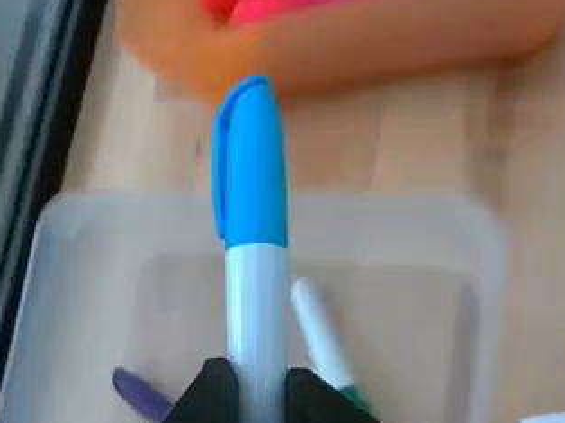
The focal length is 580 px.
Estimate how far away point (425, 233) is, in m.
0.243
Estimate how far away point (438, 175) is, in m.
0.246
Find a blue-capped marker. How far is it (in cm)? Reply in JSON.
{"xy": [249, 168], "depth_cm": 10.9}
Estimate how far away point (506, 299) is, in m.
0.224
